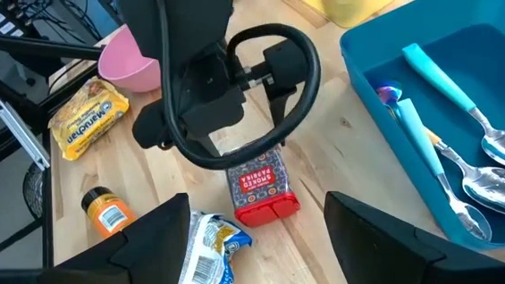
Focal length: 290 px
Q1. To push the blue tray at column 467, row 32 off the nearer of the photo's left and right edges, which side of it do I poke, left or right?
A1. Left

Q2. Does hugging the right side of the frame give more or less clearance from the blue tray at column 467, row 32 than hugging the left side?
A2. Less

